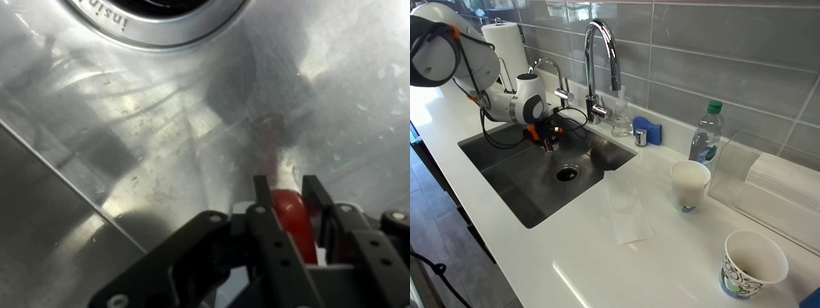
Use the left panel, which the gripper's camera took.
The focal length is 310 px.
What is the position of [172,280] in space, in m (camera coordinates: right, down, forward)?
(-0.009, 0.037, 0.092)

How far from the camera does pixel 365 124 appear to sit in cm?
18.6

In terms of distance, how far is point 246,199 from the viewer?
0.218 m

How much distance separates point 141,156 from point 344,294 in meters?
0.153

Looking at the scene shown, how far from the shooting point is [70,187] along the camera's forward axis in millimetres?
222

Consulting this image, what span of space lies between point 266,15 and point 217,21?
26 millimetres

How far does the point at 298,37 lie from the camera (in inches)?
6.61

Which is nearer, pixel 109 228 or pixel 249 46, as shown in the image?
pixel 249 46

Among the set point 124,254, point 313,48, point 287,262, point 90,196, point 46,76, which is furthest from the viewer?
point 124,254

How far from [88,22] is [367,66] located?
0.512 feet

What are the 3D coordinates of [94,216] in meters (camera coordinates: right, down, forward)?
(-0.078, 0.044, 0.232)

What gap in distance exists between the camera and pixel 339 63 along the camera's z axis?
0.172 metres

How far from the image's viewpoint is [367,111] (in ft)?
0.598

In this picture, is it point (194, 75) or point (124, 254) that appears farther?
point (124, 254)

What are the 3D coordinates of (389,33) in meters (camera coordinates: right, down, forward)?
(0.100, -0.065, 0.162)

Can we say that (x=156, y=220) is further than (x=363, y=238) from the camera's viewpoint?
Yes

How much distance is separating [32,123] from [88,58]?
0.058 m

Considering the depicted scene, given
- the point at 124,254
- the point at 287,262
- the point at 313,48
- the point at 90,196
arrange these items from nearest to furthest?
the point at 287,262 < the point at 313,48 < the point at 90,196 < the point at 124,254

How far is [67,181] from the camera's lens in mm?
220

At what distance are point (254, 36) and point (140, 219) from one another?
0.485 ft

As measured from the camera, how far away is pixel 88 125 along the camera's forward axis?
0.662 ft

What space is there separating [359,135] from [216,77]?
0.096 m

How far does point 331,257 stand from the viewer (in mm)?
124
